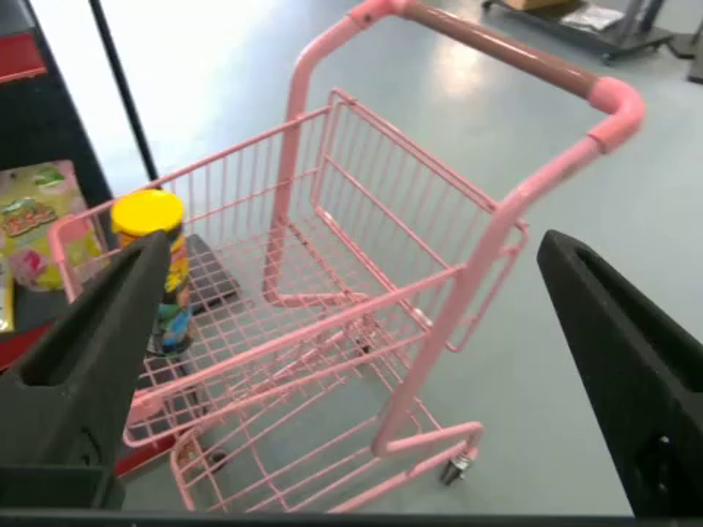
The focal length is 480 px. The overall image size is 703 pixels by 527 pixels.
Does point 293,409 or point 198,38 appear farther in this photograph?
point 198,38

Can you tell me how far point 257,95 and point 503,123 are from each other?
1.20 metres

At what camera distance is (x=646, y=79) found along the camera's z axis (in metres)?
2.55

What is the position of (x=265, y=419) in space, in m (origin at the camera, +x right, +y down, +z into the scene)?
(-0.208, 0.372, 1.136)

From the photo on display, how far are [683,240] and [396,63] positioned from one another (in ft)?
5.57

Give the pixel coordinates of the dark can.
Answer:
(177, 273)

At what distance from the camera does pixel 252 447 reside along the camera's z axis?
3.539ft

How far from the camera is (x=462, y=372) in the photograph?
130.4 cm

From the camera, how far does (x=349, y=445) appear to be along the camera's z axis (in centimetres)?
113.1

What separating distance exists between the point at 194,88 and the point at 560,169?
2302 millimetres

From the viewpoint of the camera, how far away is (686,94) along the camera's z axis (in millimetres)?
2488

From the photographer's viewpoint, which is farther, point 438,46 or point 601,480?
point 438,46

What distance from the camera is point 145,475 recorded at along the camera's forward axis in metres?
1.02

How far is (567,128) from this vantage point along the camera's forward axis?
2.30 metres

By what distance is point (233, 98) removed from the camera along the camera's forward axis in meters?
2.36

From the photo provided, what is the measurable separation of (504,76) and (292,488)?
230.2cm

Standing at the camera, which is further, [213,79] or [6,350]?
[213,79]

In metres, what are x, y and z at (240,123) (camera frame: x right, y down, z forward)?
(-0.527, -0.657, 2.234)

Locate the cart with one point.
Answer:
[435, 278]
